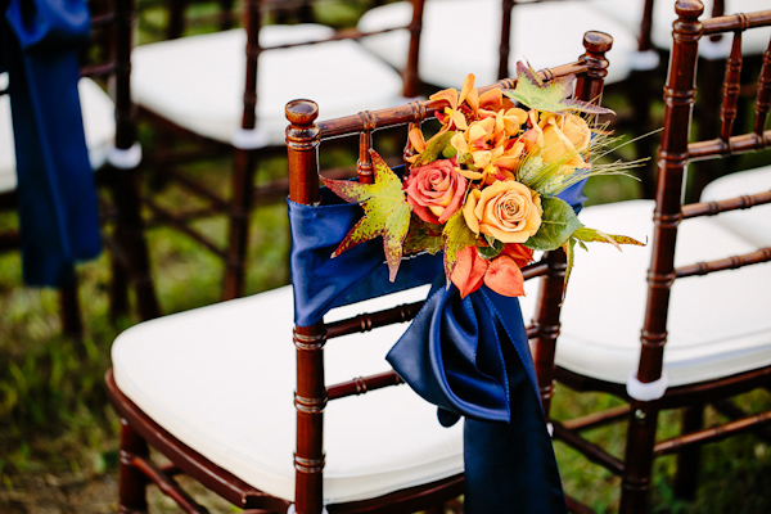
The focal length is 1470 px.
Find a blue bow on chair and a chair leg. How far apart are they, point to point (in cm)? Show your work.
Blue bow on chair: pixel (443, 355), depth: about 162.6 cm
Chair leg: pixel (239, 224), depth: about 263.1 cm
Offset across the image: about 36.7 cm
Depth offset = 263.1 - 162.6 = 100.5 cm
Total distance = sqrt(offset across the image^2 + depth offset^2) = sqrt(36.7^2 + 100.5^2) = 107.0 cm
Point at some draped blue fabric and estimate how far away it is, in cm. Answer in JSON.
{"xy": [345, 267], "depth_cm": 157.9}
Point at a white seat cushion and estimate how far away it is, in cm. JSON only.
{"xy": [256, 397], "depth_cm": 183.9}
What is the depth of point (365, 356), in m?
1.90
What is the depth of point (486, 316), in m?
1.62
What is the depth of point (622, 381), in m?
1.92
